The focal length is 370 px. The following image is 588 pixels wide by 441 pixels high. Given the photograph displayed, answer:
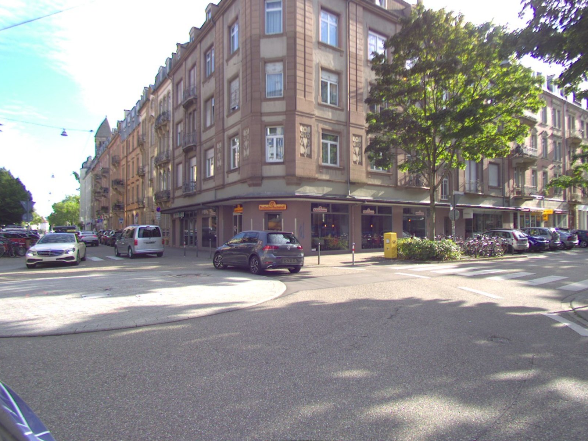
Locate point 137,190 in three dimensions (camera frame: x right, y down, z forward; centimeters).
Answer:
(-1961, -370, 4661)

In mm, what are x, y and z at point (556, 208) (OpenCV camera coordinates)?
(27826, -1277, 38167)

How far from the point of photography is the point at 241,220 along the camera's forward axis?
953 inches

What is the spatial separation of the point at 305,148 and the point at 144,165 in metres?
29.1

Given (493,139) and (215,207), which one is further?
(215,207)

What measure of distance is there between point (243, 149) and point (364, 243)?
9.35m

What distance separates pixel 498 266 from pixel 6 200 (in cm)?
8492

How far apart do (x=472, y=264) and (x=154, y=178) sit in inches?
1260

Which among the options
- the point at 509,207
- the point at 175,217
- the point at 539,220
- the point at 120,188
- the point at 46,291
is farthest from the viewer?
the point at 120,188

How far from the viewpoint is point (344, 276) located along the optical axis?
39.1 ft

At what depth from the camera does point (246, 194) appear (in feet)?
69.3

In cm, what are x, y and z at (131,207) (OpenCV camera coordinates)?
(-2129, -170, 4870)

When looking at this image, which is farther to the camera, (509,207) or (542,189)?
(542,189)

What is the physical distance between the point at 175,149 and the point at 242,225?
1407 centimetres

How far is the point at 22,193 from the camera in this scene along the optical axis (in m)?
74.1

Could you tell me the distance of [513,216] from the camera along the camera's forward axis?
33.0 m

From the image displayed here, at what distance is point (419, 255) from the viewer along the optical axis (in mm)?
17484

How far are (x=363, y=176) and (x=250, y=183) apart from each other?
718cm

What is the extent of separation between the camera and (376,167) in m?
21.1

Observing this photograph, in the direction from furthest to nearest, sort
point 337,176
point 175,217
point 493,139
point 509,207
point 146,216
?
1. point 146,216
2. point 509,207
3. point 175,217
4. point 337,176
5. point 493,139

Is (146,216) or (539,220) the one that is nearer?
(539,220)

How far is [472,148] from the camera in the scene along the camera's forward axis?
18.0 metres

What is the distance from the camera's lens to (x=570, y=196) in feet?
133
